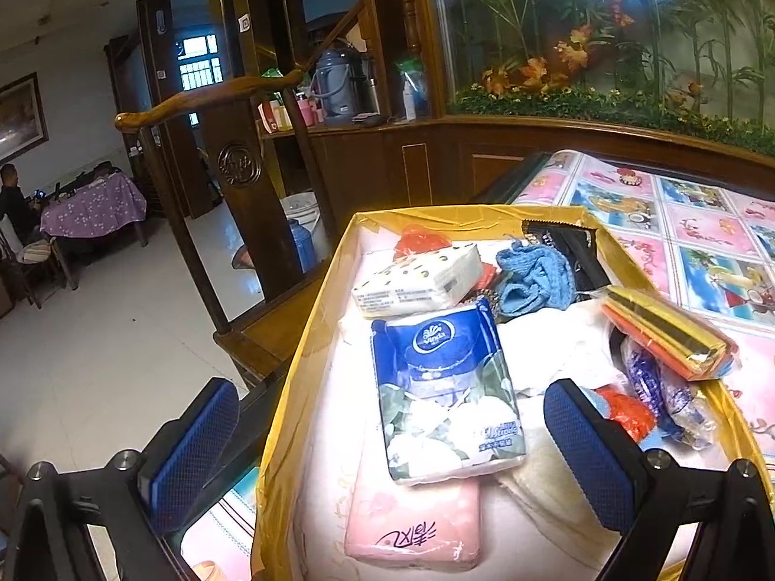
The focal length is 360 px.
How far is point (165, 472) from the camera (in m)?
0.059
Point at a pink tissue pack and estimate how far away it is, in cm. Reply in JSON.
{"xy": [414, 529], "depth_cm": 12.2}
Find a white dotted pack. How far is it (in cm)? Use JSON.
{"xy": [417, 284], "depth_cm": 20.1}
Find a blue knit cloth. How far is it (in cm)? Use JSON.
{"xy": [535, 275], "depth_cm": 22.3}
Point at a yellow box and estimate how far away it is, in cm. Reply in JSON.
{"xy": [299, 366], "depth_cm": 18.9}
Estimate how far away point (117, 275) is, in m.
2.384
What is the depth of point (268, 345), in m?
0.702
